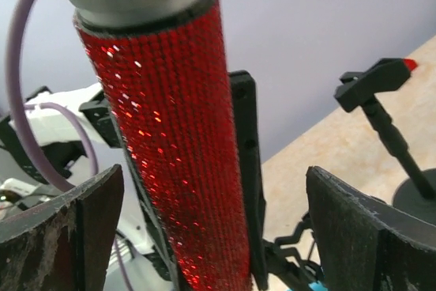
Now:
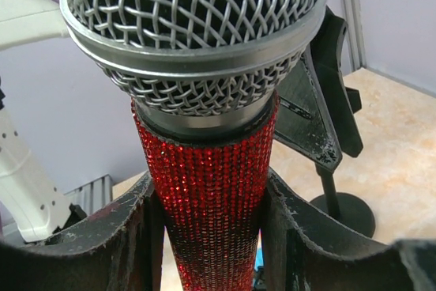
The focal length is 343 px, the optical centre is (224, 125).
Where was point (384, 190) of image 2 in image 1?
out of view
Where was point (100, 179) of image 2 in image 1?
hidden
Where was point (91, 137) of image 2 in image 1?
hidden
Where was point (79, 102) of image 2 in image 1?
hidden
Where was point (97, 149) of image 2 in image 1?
hidden
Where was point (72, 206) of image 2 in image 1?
hidden
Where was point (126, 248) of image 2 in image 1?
on the gripper
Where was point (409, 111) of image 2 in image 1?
out of view
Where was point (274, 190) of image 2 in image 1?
on the gripper
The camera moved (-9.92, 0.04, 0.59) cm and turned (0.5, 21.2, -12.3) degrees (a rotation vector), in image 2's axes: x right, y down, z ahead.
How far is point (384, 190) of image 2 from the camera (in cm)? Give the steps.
Match in image 1: out of view, so can't triangulate
Estimated depth ≈ 54.7 cm
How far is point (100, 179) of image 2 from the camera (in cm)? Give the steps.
Match in image 1: hidden, so can't triangulate
Estimated depth ≈ 84.6 cm
